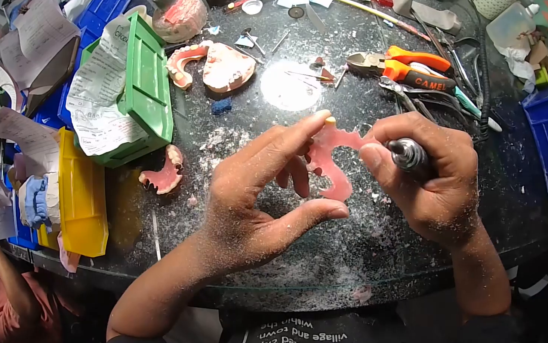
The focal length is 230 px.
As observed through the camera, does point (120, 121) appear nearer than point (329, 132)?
No

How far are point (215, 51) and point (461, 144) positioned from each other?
0.257 metres

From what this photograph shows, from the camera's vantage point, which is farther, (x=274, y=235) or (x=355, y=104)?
(x=355, y=104)

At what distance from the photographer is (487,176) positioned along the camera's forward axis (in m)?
0.221

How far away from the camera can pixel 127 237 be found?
0.257 meters

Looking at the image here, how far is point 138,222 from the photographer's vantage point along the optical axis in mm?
257

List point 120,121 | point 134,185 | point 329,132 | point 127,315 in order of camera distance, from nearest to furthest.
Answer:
point 329,132 → point 127,315 → point 120,121 → point 134,185

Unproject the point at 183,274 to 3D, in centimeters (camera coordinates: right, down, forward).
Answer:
(-7.9, 8.7, 17.3)

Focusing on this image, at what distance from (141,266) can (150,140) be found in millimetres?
168

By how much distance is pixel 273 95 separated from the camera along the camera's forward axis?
613 millimetres

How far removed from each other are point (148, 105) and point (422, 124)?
0.833ft

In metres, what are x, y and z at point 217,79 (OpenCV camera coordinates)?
(-0.064, -0.106, 0.244)

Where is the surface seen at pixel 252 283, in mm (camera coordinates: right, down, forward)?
(-25, 128, 240)

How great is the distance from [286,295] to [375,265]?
11.0 cm

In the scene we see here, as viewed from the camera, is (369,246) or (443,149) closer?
(443,149)

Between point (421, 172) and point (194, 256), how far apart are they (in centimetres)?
17.8

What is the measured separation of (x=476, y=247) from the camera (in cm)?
12.8

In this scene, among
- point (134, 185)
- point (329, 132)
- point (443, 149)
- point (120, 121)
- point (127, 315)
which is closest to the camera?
point (443, 149)

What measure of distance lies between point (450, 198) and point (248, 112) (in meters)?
0.216

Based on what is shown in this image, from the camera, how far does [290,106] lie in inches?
25.36

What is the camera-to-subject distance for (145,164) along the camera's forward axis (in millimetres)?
261

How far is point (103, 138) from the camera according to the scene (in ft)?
0.659

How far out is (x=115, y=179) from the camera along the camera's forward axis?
0.264 metres
